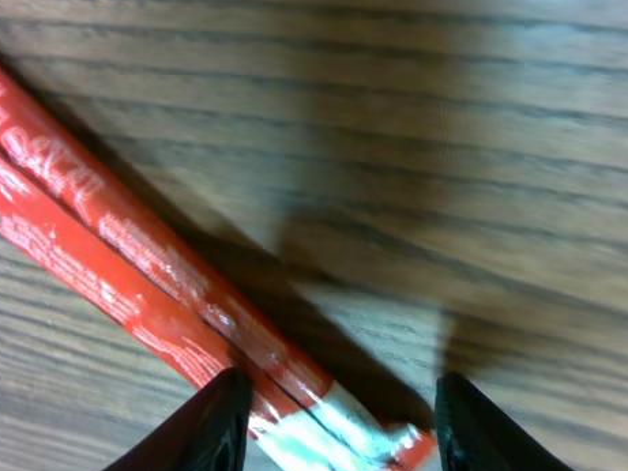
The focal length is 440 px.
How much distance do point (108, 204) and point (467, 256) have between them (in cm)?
7.4

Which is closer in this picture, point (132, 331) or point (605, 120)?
point (605, 120)

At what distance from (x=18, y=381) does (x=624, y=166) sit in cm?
15.2

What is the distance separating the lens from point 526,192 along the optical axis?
8.0cm

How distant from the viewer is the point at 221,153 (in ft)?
0.291

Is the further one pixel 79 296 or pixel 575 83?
pixel 79 296

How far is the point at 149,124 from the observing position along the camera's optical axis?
0.090 metres

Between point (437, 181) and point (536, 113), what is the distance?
2.1 cm

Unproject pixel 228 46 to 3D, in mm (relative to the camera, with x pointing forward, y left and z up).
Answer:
(81, 15, 34)

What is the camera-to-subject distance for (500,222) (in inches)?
3.27

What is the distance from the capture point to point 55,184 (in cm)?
9.3

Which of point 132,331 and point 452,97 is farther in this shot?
point 132,331

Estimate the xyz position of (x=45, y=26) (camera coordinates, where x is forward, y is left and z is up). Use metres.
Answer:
(0.086, 0.051, 0.040)

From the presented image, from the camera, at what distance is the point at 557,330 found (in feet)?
0.292

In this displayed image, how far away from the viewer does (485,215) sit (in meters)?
0.083

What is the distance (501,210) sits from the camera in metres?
0.082

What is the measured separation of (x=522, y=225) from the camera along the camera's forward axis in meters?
0.083

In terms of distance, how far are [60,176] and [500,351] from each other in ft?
0.323

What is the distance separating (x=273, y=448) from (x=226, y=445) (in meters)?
0.025

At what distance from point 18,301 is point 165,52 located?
0.073m

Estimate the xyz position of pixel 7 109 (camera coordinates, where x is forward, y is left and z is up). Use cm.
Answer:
(9.0, 6.0, 2.5)
